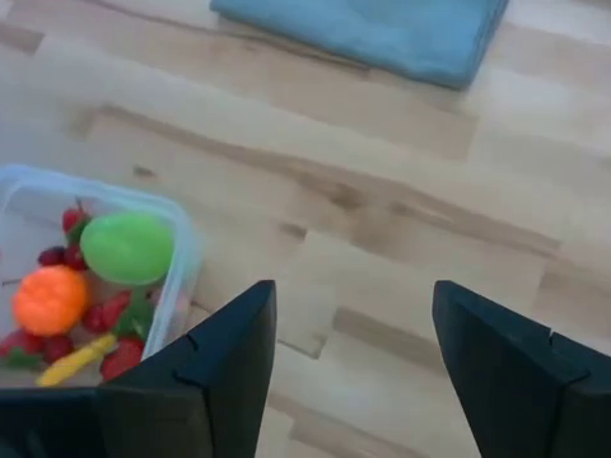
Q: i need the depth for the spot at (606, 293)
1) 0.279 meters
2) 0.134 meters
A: 1) 0.279 meters
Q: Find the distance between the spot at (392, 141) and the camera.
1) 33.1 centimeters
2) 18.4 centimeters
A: 1) 33.1 centimeters
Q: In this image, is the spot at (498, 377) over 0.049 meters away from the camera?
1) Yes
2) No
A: 1) Yes
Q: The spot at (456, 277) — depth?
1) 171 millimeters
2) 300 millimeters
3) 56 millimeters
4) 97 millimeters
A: 2) 300 millimeters
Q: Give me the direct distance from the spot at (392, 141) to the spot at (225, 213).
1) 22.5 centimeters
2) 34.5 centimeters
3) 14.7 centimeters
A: 3) 14.7 centimeters
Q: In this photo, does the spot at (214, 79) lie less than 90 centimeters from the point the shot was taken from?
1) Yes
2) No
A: 1) Yes
